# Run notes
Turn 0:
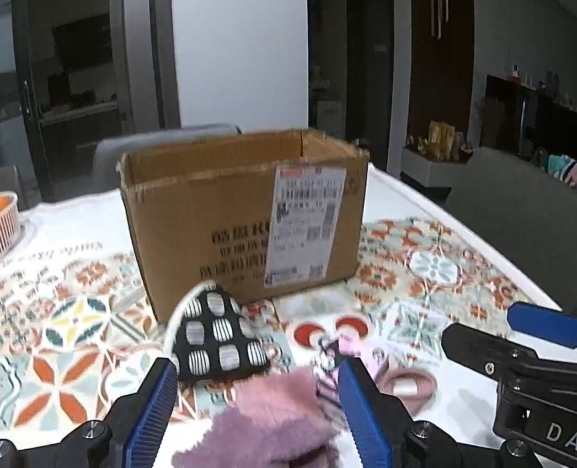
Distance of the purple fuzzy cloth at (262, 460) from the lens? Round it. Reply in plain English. The camera is 0.16m from the purple fuzzy cloth at (262, 460).
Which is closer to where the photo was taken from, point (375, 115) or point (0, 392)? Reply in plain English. Point (0, 392), I think.
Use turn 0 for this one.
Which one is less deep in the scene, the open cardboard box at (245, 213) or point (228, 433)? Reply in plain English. Point (228, 433), by the look of it.
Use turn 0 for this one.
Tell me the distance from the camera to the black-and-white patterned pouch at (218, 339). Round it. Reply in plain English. About 0.26m from the camera.
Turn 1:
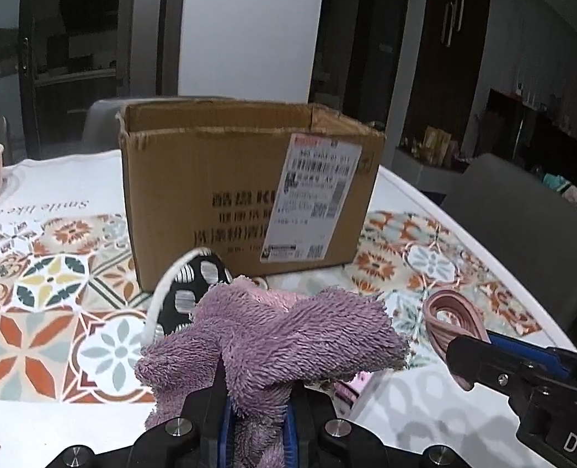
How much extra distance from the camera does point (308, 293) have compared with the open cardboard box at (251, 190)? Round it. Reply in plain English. About 0.05m.
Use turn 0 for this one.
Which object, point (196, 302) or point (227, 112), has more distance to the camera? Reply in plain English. That's point (227, 112).
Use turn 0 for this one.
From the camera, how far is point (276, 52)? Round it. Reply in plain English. Roughly 1.36m from the viewpoint.
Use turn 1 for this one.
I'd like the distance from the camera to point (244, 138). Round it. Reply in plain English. Maybe 0.25m.
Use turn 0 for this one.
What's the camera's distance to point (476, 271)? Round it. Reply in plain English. Depth: 0.42m.
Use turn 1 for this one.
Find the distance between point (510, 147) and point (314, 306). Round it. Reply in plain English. It's about 3.47m.
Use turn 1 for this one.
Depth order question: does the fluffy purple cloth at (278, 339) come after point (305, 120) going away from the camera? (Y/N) N
